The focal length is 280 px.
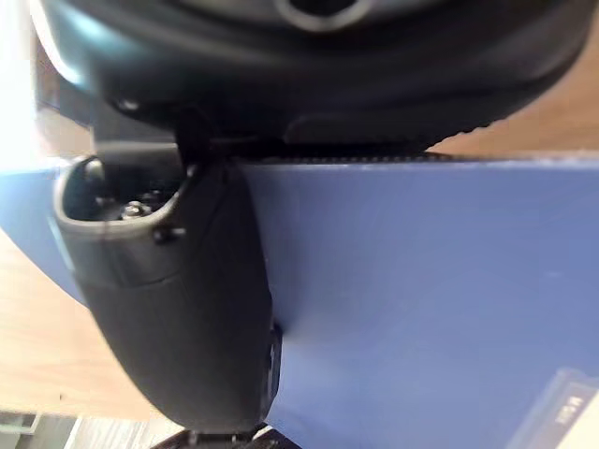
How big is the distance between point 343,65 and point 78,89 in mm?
49

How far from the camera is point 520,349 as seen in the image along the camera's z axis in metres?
0.083

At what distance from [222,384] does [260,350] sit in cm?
1.4

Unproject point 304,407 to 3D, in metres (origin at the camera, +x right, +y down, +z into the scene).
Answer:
(0.000, 0.084, 0.133)

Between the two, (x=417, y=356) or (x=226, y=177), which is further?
(x=417, y=356)

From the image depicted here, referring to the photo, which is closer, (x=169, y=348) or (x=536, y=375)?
(x=169, y=348)

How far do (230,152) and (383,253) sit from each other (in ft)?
0.152

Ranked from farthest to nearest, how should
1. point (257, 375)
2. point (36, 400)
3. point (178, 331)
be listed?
point (36, 400)
point (257, 375)
point (178, 331)

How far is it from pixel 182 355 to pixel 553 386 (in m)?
0.110

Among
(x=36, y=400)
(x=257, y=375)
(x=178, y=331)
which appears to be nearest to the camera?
(x=178, y=331)

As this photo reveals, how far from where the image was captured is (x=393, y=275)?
80 mm

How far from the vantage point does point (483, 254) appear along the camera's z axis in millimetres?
68

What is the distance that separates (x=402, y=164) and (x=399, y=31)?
0.025 m

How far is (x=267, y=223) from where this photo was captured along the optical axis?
3.01 inches

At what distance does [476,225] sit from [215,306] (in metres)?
0.061

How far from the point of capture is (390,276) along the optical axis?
80 millimetres

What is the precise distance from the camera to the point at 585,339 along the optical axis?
0.074 metres

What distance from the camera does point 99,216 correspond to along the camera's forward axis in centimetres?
5.3

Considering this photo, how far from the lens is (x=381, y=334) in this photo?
0.096 metres

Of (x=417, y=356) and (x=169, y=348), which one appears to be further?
(x=417, y=356)

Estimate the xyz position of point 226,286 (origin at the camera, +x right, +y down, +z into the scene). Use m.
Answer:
(-0.018, 0.013, 0.064)

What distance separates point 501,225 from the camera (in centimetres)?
6.3

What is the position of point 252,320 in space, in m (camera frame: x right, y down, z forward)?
(-0.015, 0.025, 0.078)
